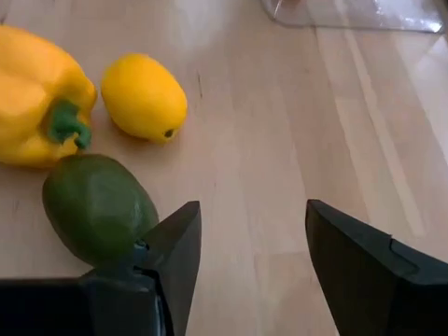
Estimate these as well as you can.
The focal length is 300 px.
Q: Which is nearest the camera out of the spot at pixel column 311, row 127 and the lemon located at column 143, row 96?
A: the lemon located at column 143, row 96
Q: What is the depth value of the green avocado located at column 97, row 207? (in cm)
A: 15.1 centimetres
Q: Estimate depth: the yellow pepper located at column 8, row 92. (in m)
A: 0.154 metres
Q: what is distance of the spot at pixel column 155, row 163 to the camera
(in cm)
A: 21.8 centimetres
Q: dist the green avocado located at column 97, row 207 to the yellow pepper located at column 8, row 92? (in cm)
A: 7.6 centimetres
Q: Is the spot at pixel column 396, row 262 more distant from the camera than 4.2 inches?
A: no
